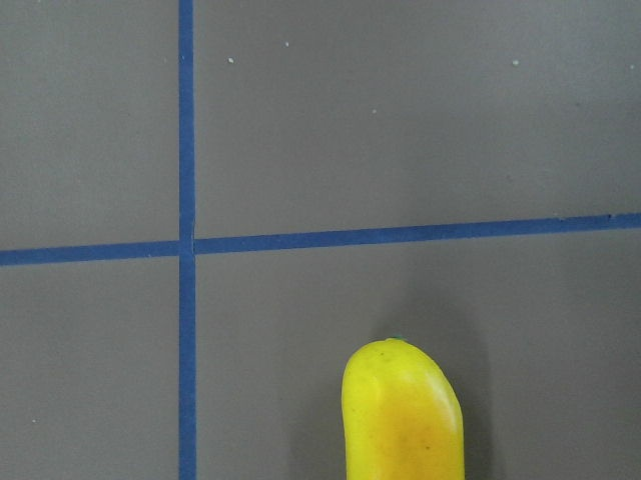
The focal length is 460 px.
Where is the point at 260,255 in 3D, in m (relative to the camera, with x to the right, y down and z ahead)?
(-0.040, 0.009, 0.310)

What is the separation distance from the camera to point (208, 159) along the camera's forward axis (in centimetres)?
32.2

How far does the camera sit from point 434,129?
1.068 ft

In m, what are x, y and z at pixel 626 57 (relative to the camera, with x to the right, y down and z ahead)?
(0.223, -0.135, 0.337)

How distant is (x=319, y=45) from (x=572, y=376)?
0.929ft

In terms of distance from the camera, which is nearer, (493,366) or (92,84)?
(493,366)

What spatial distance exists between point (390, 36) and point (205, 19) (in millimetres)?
136

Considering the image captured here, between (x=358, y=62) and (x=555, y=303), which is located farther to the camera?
(x=358, y=62)

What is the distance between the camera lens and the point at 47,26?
34.3 centimetres

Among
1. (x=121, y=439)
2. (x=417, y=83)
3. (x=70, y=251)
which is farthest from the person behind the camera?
(x=417, y=83)

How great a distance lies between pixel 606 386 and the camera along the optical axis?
0.967 feet

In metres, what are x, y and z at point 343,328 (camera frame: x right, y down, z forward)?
(0.015, 0.056, 0.302)

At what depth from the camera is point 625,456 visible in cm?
28.7

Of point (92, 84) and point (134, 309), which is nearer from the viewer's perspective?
point (134, 309)

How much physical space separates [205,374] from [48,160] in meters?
0.185

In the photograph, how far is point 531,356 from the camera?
0.298 metres

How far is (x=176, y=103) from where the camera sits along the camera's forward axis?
0.330 metres

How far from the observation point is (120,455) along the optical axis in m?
0.288

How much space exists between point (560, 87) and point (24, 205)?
38.4 cm

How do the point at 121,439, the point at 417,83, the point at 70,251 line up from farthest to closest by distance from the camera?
the point at 417,83
the point at 70,251
the point at 121,439

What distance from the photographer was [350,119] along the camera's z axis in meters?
0.327

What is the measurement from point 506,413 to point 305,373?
5.06 inches
